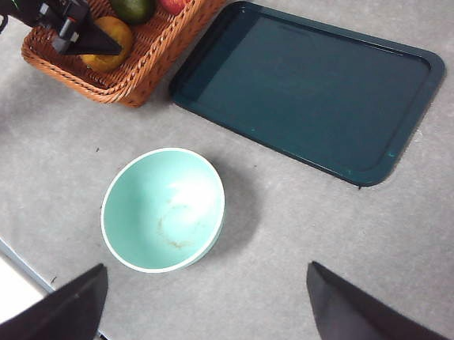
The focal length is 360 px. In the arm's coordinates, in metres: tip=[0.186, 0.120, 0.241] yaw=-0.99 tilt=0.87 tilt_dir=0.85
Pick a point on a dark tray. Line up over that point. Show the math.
Dark tray: pixel (335, 98)
Going straight down, the gripper lands at: (280, 330)
Error right in the picture ~ 0.077 m
Error up in the picture ~ 0.227 m
Picture right, in the arm's axes = (cos(yaw), sin(yaw)) = (cos(-0.99), sin(-0.99)) = (0.549, -0.836)
Picture up, in the arm's axes = (-sin(yaw), cos(yaw)) = (0.836, 0.549)
Move = error right * picture right + error up * picture up = 0.077 * (0.549, -0.836) + 0.227 * (0.836, 0.549) = (0.232, 0.060) m
Target = tip + move = (0.186, 0.120) + (0.232, 0.060) = (0.418, 0.180) m
Length of the move = sqrt(0.232**2 + 0.060**2) = 0.240 m
Lined up already (within 0.02 m)? 0.240 >= 0.02, so no
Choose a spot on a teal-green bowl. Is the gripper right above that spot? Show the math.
Teal-green bowl: pixel (164, 203)
Going straight down, the gripper lands at: (280, 330)
Error right in the picture ~ -0.111 m
Error up in the picture ~ 0.127 m
Picture right, in the arm's axes = (cos(yaw), sin(yaw)) = (cos(-0.99), sin(-0.99)) = (0.549, -0.836)
Picture up, in the arm's axes = (-sin(yaw), cos(yaw)) = (0.836, 0.549)
Move = error right * picture right + error up * picture up = -0.111 * (0.549, -0.836) + 0.127 * (0.836, 0.549) = (0.045, 0.163) m
Target = tip + move = (0.186, 0.120) + (0.045, 0.163) = (0.231, 0.283) m
Length of the move = sqrt(0.045**2 + 0.163**2) = 0.169 m
Lined up (within 0.02 m)? 0.169 >= 0.02, so no
